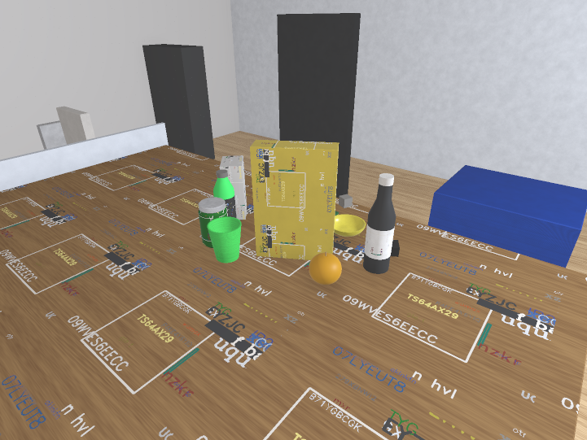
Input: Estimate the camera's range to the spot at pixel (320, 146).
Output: Roughly 79.9 centimetres.
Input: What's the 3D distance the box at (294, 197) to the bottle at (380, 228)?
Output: About 20.1 centimetres.
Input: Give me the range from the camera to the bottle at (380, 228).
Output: Roughly 81.4 centimetres.
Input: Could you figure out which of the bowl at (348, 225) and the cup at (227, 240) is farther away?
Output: The bowl is the more distant one.
